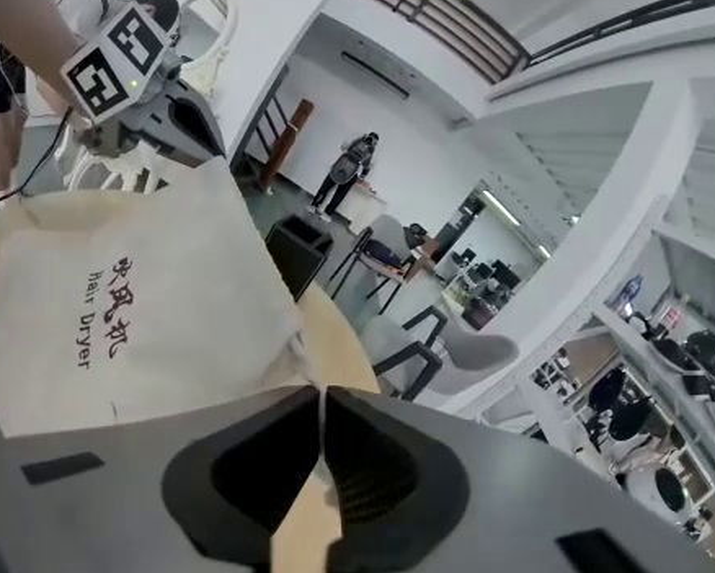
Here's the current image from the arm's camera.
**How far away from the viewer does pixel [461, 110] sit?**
~260.2 centimetres

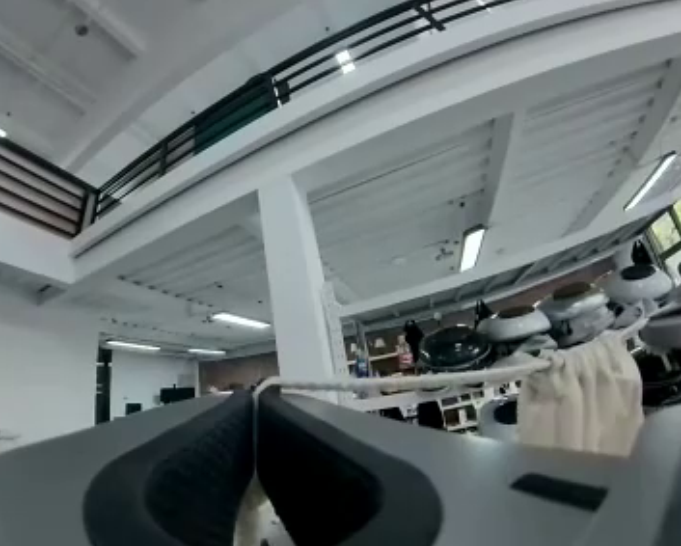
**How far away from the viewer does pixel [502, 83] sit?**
~129.9 centimetres

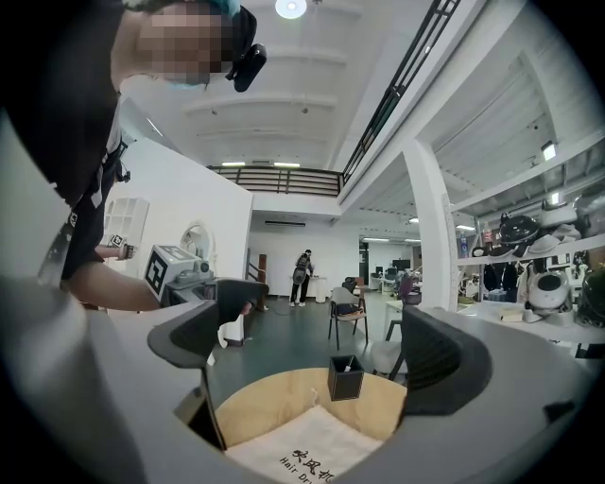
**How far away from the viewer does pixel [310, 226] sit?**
~454.5 centimetres

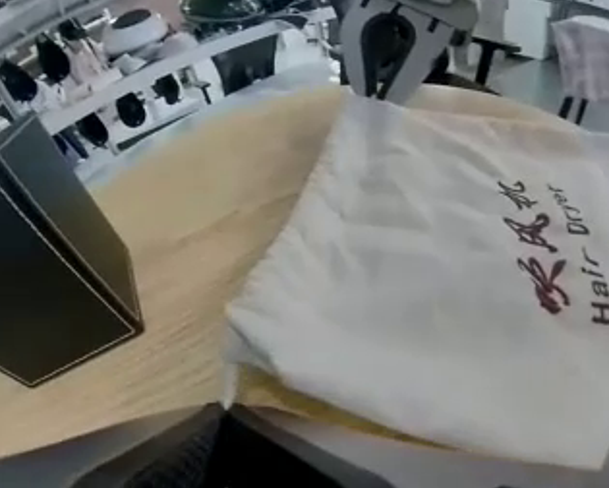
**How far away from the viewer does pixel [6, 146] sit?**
~6.8 centimetres

